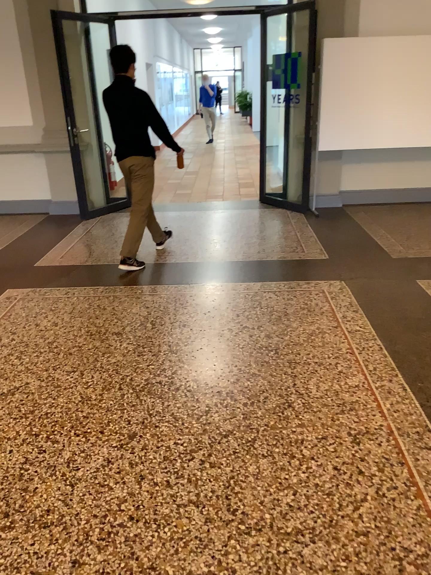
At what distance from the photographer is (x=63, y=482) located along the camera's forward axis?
195cm

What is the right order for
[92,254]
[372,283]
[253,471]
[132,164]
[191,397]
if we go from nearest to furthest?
[253,471]
[191,397]
[372,283]
[132,164]
[92,254]

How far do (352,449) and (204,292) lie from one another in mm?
1904

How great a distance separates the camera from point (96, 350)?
116 inches

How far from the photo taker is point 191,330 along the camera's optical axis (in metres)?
3.15

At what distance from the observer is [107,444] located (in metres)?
2.15

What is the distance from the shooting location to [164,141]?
13.3 feet

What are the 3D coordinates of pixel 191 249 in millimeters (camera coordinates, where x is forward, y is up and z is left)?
(4676, 313, 233)

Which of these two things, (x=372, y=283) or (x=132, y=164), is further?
(x=132, y=164)

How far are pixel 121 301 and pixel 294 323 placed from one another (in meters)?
1.33

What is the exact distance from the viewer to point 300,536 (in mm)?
1680

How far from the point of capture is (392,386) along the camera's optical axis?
247 cm

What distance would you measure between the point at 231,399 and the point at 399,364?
0.99 m

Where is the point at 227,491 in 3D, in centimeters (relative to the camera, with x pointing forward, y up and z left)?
(187, -83, -5)

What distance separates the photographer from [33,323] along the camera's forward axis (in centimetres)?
333

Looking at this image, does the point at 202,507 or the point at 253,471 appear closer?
the point at 202,507

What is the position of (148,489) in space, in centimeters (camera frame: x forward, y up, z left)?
(190, -83, 26)

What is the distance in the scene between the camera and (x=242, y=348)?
9.55ft

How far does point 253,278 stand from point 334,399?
5.57ft

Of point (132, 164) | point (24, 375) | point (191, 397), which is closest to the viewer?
point (191, 397)

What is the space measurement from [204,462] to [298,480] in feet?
1.31

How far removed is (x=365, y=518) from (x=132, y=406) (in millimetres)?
1200

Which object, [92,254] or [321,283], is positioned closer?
[321,283]
